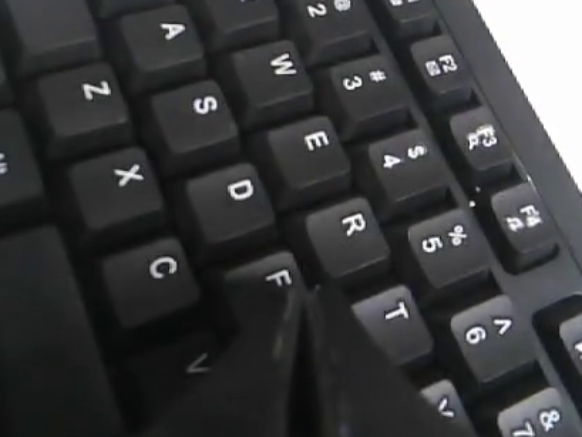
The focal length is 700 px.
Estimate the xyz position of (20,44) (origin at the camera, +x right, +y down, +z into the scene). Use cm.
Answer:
(-5.3, -3.4, 13.6)

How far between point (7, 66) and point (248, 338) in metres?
0.08

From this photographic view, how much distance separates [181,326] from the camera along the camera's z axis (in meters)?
0.13

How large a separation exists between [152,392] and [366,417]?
0.06 m

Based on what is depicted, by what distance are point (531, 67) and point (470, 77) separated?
48mm

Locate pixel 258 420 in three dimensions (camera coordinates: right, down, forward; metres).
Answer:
(-0.003, 0.021, 0.075)

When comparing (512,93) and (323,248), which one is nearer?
(323,248)

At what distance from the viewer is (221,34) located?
14.7 centimetres

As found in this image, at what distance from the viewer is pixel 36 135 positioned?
0.13 metres

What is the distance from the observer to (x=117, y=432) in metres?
0.12

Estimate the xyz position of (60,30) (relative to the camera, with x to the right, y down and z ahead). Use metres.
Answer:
(-0.046, -0.038, 0.139)

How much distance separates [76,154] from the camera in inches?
5.27

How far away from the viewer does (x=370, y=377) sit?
86 millimetres

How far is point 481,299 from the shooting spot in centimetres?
14.2

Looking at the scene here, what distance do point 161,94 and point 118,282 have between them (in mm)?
39

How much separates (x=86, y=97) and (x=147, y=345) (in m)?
0.05

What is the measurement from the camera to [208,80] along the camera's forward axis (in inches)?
5.62

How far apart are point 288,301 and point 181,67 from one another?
59 millimetres

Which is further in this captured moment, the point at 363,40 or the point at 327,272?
the point at 363,40

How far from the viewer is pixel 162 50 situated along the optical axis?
0.14 metres

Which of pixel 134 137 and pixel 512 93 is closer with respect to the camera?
pixel 134 137
